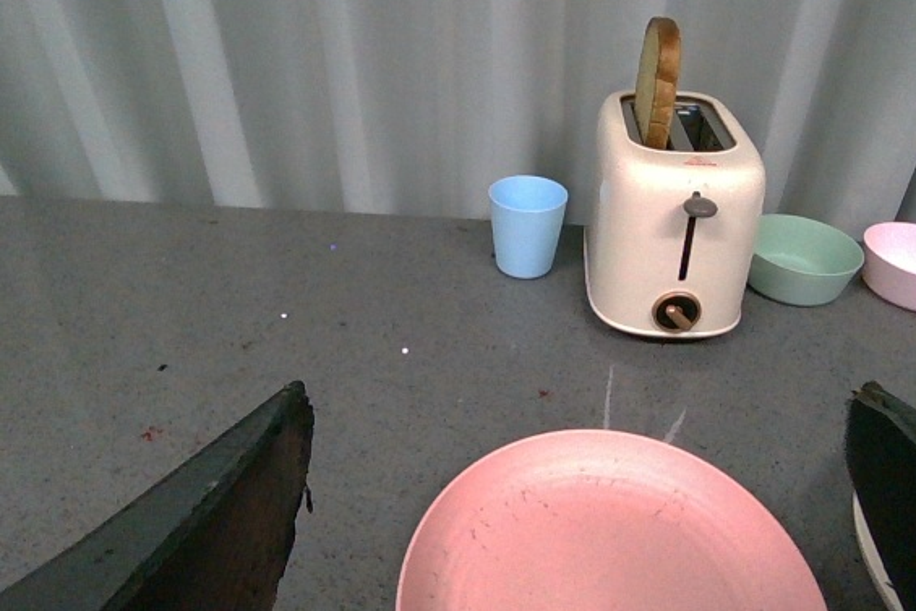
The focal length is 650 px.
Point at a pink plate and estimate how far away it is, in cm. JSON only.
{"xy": [600, 540], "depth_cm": 40.3}
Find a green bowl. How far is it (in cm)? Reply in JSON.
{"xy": [790, 281], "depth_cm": 62.3}
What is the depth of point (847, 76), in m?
0.675
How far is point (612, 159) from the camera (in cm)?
53.0
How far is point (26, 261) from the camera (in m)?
0.654
